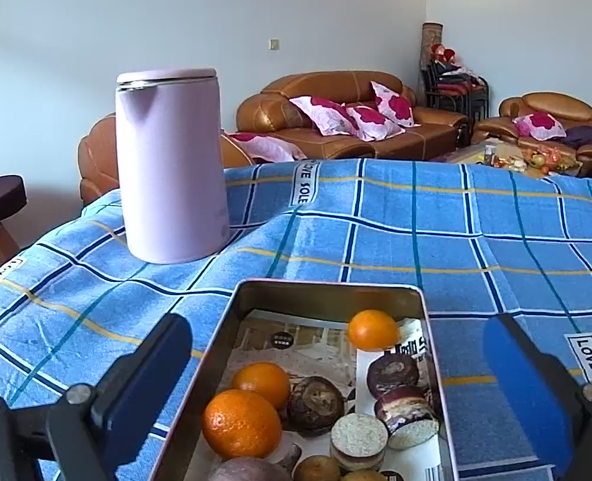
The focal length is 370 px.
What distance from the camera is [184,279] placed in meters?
0.38

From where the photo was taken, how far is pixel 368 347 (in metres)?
0.27

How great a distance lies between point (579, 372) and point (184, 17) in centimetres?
253.8

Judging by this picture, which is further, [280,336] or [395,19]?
[395,19]

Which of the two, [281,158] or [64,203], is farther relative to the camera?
[64,203]

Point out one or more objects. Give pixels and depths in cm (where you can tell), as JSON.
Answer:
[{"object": "pink metal tin", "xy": [428, 401]}, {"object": "blue checked tablecloth", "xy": [495, 235], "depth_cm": 42.3}, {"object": "pink kettle", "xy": [171, 164], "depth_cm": 36.1}]

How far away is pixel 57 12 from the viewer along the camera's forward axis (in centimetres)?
139.8

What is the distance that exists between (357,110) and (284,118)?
619 millimetres

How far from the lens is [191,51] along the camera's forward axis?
6.914 feet

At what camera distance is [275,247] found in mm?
414

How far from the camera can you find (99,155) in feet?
4.96

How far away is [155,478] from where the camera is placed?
0.14 metres

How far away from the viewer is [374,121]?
2.53m

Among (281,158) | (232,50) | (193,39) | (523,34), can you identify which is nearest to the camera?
(281,158)

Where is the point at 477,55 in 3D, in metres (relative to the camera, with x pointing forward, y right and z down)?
(3.524, 2.140, -2.205)

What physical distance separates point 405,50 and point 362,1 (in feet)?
3.17

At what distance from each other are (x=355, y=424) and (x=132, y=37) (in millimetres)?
2328

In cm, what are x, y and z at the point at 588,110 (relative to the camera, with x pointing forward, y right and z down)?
(264.7, 299.1, -130.9)
